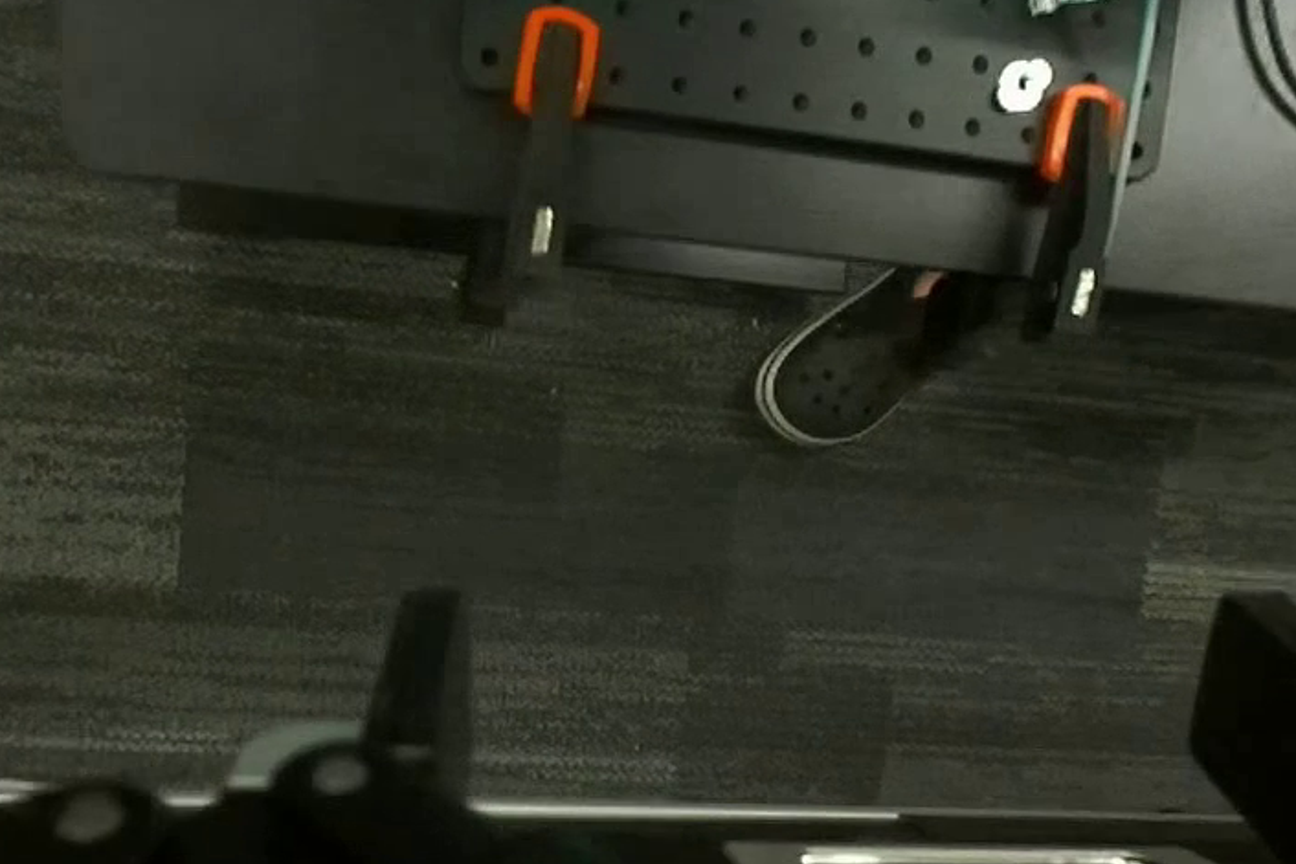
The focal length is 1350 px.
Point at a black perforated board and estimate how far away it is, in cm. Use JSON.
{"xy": [832, 28], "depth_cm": 57.3}
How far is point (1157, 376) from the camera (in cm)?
155.1
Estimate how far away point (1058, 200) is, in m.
0.59
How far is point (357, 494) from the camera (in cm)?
134.6
